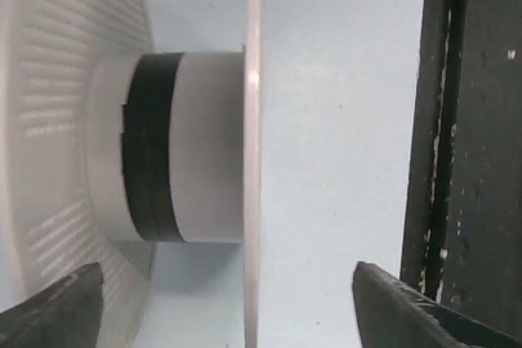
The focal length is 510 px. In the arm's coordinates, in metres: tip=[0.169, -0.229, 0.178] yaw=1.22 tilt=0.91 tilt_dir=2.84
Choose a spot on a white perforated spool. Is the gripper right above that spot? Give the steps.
White perforated spool: pixel (72, 9)
Spot straight below the gripper: (250, 249)
Offset right in the image ~ -0.053 m
Offset up in the image ~ 0.088 m
Image right, in the arm's axes = (cos(yaw), sin(yaw)) = (cos(1.22), sin(1.22)) = (0.344, 0.939)
Image up, in the arm's axes = (-sin(yaw), cos(yaw)) = (-0.939, 0.344)
Move = offset right * image right + offset up * image up = -0.053 * (0.344, 0.939) + 0.088 * (-0.939, 0.344) = (-0.101, -0.019) m
Goal = tip + move = (0.169, -0.229) + (-0.101, -0.019) = (0.068, -0.248) m
Distance to move = sqrt((-0.101)**2 + (-0.019)**2) = 0.103 m
Lined up (within 0.02 m)? 0.103 >= 0.02, so no
